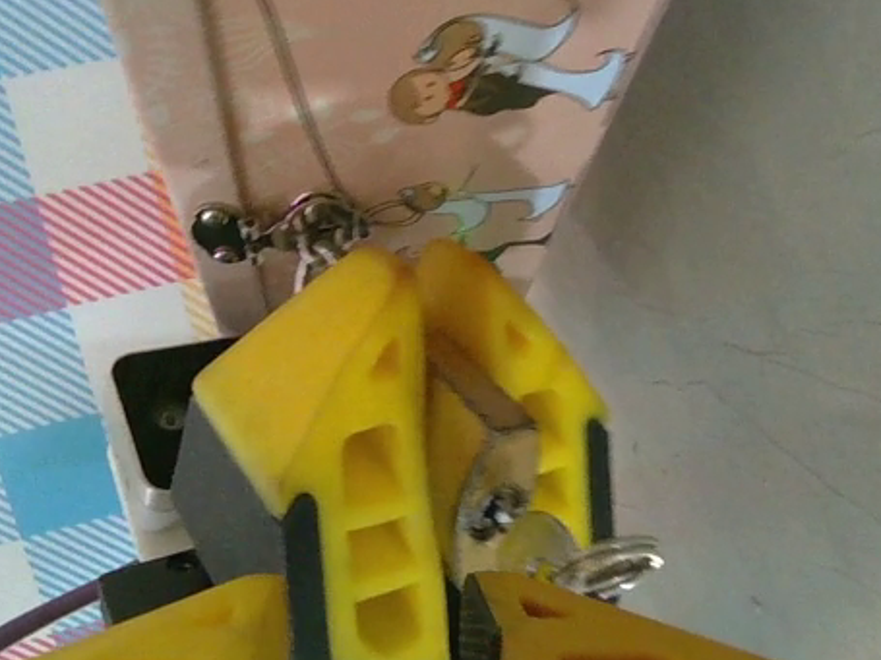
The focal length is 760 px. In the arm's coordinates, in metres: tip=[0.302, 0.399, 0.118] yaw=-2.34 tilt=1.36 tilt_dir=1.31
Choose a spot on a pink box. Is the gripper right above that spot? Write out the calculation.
Pink box: at (463, 10)
Spot straight below the gripper: right of the picture
Error right in the picture ≈ -0.074 m
Error up in the picture ≈ 0.031 m
Picture right, in the arm's axes = (cos(yaw), sin(yaw)) = (cos(-2.34), sin(-2.34)) = (-0.696, -0.718)
Picture up, in the arm's axes = (-sin(yaw), cos(yaw)) = (0.718, -0.696)
Move = error right · picture right + error up · picture up = -0.074 · (-0.696, -0.718) + 0.031 · (0.718, -0.696) = (0.074, 0.032) m
Target = tip + move = (0.302, 0.399) + (0.074, 0.032) = (0.376, 0.431) m
Length of the move = √(0.074² + 0.032²) = 0.081 m
Lined up (within 0.02 m)? 0.081 ≥ 0.02, so no
